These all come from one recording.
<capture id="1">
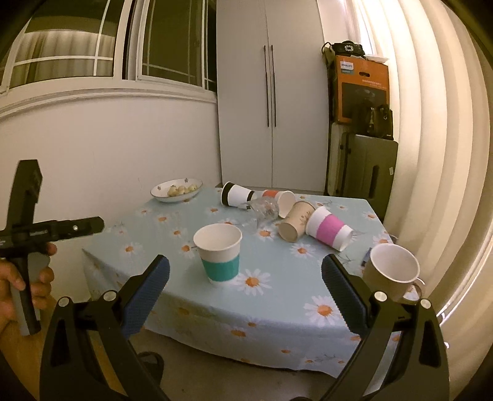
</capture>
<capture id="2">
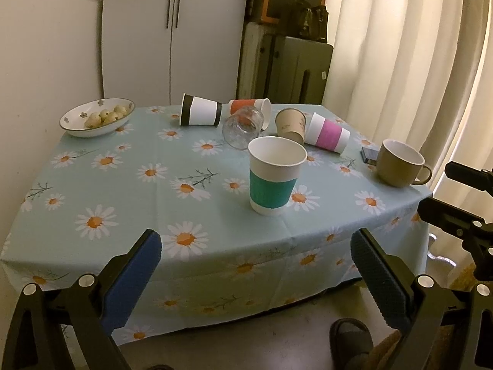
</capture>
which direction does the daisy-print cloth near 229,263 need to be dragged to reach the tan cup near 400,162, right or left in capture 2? Right.
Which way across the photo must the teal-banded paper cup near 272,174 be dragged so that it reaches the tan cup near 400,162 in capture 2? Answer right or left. Right.
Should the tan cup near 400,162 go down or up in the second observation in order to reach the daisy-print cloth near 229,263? Down.
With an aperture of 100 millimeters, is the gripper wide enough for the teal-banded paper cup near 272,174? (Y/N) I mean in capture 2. Y.
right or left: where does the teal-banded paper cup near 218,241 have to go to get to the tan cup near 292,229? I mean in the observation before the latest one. Right.
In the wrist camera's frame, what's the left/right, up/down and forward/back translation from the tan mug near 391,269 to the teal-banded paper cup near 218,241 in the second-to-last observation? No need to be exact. 307 millimeters left, 56 millimeters up, 56 millimeters forward.
